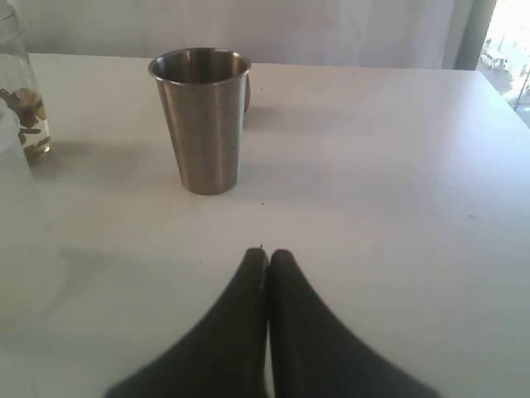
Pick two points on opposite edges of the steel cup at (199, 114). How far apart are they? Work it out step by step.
Physical size: about 14.0 cm
Opposite edges: (199, 48), (199, 194)
Apparent size = 194 - 48 = 146 px
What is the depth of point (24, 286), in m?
0.313
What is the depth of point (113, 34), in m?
0.746
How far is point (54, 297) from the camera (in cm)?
30.5
